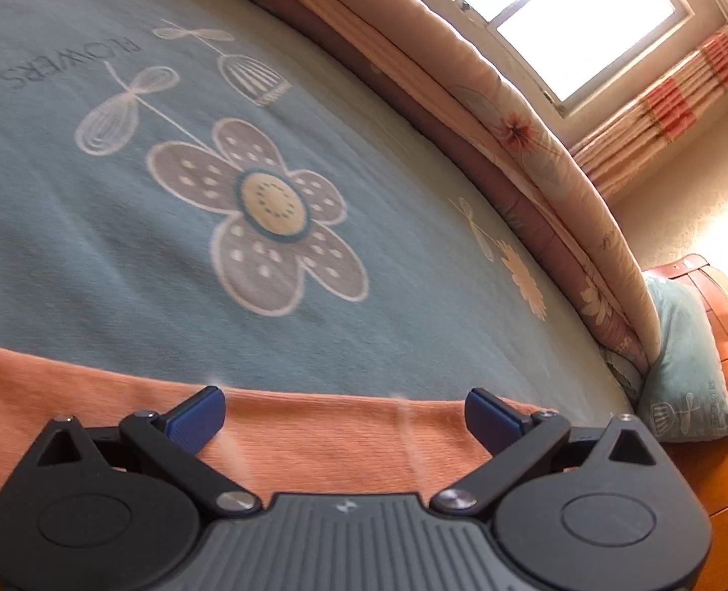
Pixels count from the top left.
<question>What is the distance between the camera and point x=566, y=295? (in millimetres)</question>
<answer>816 millimeters.</answer>
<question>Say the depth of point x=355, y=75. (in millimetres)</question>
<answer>604 millimeters.</answer>
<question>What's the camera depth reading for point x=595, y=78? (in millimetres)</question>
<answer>1707 millimeters.</answer>
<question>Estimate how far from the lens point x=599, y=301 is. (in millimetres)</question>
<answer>818 millimeters.</answer>
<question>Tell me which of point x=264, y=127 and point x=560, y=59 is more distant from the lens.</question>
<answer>Point x=560, y=59.</answer>
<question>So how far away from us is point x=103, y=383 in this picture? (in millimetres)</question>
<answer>116 millimeters.</answer>
